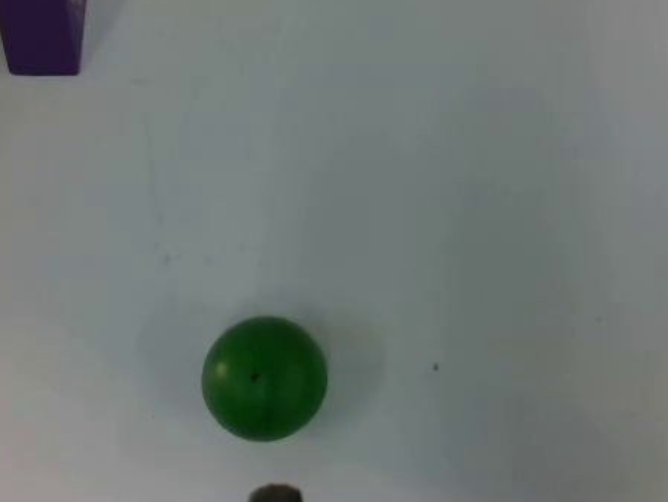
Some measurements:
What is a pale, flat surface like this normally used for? Putting things on
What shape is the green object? The green object is round, like a ball.
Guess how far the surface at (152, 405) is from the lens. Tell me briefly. The depth of the surface at (152, 405) is 345 millimeters.
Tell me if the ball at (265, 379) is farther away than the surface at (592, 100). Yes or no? No.
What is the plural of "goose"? The plural of "goose" is "geese".
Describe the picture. A shiny green ball with a small dark spot rests on a pale surface, with part of a purple block at the top left and a dark tip at the bottom edge.
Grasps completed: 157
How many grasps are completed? 157 grasps are completed.
